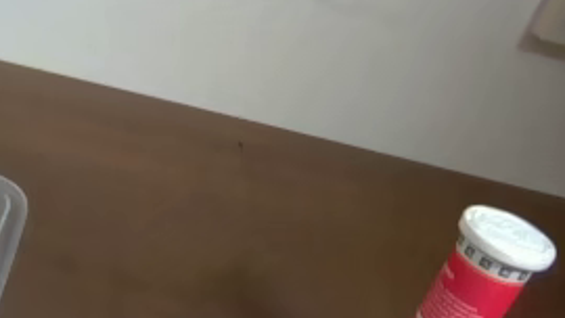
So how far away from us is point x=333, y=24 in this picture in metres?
0.61 m

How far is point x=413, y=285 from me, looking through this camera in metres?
0.49 m

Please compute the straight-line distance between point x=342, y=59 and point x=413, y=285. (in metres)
0.23 m

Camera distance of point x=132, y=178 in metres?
0.48 m

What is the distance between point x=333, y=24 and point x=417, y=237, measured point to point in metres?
0.20 m

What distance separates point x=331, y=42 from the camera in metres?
0.62 m

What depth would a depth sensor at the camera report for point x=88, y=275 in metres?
0.38 m

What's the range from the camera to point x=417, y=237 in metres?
0.56 m

